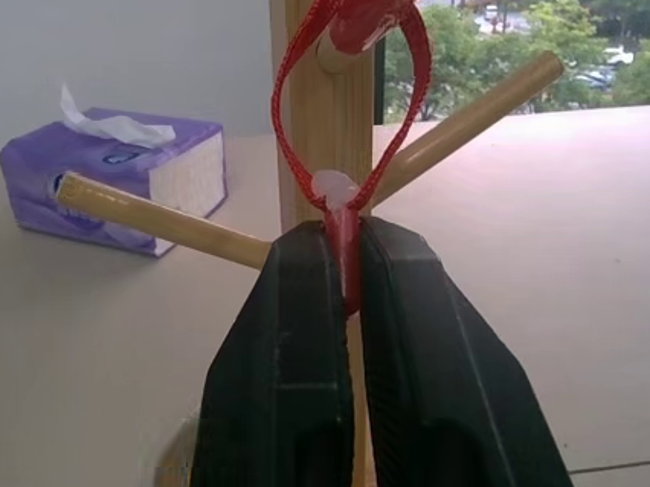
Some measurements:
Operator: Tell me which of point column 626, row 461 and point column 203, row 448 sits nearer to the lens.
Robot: The nearer to the camera, of point column 626, row 461 and point column 203, row 448, is point column 203, row 448.
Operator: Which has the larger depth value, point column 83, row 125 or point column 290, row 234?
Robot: When point column 83, row 125 and point column 290, row 234 are compared by camera distance, the farther is point column 83, row 125.
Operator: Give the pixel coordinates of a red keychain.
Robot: column 334, row 60
